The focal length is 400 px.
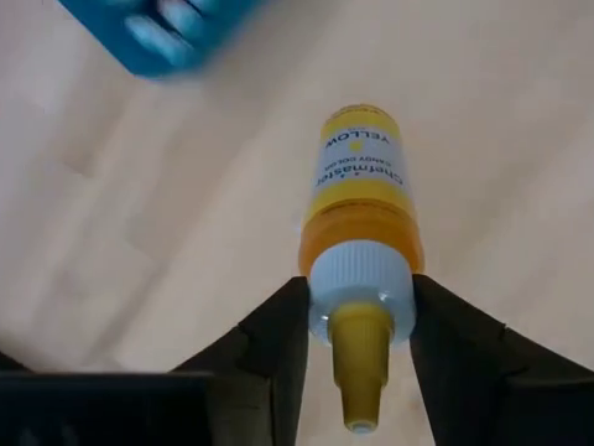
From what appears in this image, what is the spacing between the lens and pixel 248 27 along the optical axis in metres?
0.30

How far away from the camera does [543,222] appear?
0.996 ft

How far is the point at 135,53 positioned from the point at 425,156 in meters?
0.21

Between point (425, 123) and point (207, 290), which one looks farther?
point (207, 290)

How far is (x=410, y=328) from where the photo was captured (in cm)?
9.4

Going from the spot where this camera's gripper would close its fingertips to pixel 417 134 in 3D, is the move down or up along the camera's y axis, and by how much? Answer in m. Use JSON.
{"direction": "up", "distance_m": 0.087}

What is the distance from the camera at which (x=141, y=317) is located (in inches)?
14.13

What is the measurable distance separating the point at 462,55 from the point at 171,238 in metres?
0.27

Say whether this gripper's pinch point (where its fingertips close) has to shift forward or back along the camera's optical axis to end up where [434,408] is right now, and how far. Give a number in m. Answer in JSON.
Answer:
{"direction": "back", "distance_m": 0.026}

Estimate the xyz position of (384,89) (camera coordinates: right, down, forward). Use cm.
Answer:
(6.5, -9.9, 29.5)

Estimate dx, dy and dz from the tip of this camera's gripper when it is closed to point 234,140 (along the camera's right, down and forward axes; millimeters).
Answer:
(-66, -84, 207)

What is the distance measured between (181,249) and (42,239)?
119 millimetres

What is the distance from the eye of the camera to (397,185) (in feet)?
0.40

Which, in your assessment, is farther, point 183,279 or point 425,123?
point 183,279

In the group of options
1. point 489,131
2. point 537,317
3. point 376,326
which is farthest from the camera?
point 537,317

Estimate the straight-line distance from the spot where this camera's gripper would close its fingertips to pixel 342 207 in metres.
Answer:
0.03

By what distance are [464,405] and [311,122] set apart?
0.26m

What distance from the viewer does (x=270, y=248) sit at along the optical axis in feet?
1.09

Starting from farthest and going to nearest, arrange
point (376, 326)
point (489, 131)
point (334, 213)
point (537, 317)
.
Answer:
point (537, 317) > point (489, 131) > point (334, 213) > point (376, 326)

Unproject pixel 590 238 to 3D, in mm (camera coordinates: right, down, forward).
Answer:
(234, 12, 302)

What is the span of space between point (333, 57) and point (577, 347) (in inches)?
12.33

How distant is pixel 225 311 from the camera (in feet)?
1.15

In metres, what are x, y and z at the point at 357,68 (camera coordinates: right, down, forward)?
(0.045, -0.114, 0.294)

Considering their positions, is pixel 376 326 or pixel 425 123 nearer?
pixel 376 326

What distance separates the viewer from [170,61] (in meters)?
0.26

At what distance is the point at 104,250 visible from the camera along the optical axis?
0.35 metres

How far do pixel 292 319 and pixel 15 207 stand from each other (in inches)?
14.02
